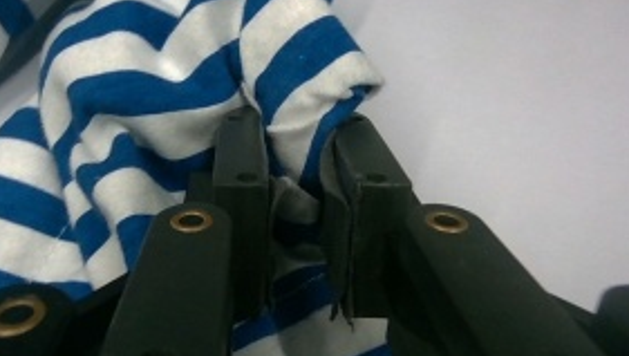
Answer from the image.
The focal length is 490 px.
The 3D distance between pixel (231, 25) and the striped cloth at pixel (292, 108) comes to 1.1 inches.
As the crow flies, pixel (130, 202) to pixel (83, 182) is 0.7 inches.
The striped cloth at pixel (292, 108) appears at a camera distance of 3.9 inches.
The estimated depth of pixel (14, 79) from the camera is 6.2 inches.
